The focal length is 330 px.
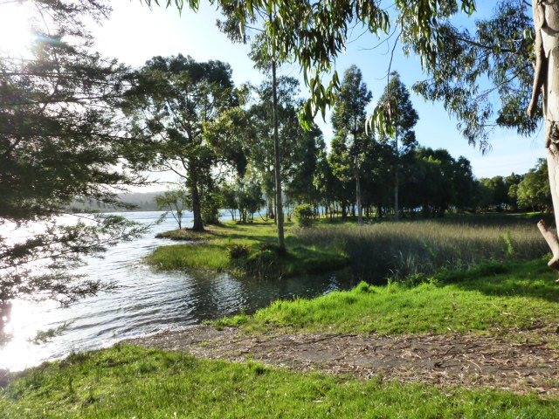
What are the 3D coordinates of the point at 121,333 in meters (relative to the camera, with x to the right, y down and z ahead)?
(-4.22, 3.33, 8.76)

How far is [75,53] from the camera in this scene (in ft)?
15.9

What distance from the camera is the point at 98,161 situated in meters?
4.77

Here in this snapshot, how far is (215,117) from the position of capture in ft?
83.7

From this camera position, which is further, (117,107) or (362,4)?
(117,107)

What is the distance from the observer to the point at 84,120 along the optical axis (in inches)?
186

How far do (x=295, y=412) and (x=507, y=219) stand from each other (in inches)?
1763

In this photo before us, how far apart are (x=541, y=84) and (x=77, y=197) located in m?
5.56

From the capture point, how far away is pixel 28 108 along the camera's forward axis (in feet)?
14.0

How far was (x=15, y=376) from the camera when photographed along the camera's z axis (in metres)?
5.92

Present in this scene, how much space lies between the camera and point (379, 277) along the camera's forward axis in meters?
13.7

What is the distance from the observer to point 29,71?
14.2 ft

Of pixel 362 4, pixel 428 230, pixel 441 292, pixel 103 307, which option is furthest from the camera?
pixel 428 230

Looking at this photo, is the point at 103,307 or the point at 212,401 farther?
the point at 103,307

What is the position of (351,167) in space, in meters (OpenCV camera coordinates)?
(6.80, -4.00, 30.91)

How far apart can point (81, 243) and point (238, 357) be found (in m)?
3.21

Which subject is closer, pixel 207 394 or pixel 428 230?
pixel 207 394

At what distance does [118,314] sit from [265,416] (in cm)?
868

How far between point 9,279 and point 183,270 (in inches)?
530

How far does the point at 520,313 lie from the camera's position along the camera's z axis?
241 inches

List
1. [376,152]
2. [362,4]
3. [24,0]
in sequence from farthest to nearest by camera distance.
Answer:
[376,152], [24,0], [362,4]

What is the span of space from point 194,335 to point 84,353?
7.51ft

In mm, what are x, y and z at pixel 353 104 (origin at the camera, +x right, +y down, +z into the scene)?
(6660, -9497, 29547)
